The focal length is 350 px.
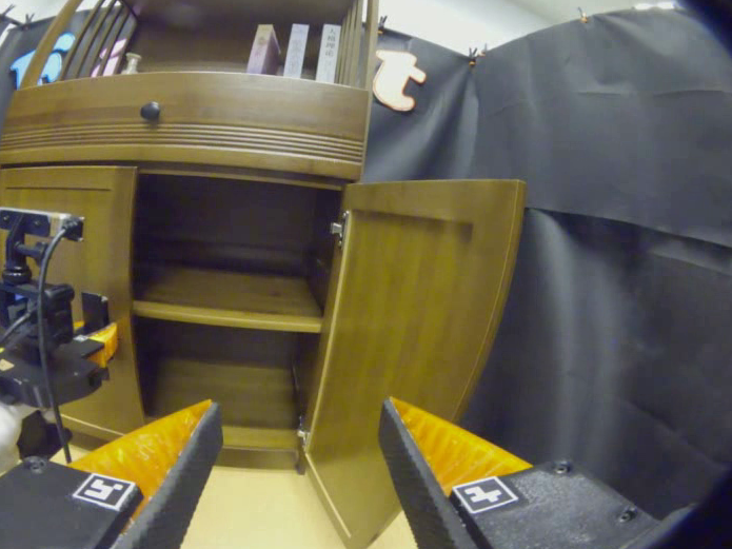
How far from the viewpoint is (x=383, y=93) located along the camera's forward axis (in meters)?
0.90

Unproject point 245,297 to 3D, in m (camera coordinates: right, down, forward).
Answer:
(-0.196, 0.044, 0.524)

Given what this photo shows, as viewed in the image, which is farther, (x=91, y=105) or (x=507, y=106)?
(x=507, y=106)

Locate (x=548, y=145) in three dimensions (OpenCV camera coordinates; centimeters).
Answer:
(50.8, -37.9, 74.6)

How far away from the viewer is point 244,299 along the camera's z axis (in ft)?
1.68

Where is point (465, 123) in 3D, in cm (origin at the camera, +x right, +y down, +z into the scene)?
(37.3, -59.1, 104.2)

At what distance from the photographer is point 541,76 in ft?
2.40

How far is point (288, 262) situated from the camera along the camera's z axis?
0.76m

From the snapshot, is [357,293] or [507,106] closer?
[357,293]

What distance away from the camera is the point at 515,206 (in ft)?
0.62

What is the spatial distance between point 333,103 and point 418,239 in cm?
25.8

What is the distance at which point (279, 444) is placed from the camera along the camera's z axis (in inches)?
20.64

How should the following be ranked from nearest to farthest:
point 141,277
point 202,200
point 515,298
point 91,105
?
point 91,105 → point 141,277 → point 202,200 → point 515,298

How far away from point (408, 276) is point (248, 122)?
0.29 m

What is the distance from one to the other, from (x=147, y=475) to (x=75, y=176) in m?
0.44

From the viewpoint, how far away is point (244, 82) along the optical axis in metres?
0.34

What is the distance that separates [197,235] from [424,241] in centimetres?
57.9

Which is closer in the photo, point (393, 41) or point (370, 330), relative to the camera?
point (370, 330)

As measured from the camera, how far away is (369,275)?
0.36m

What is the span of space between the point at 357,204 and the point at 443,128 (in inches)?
32.57

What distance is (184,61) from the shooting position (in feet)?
1.87

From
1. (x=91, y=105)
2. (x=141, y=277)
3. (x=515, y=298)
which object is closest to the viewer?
(x=91, y=105)

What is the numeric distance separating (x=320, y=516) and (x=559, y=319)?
698mm
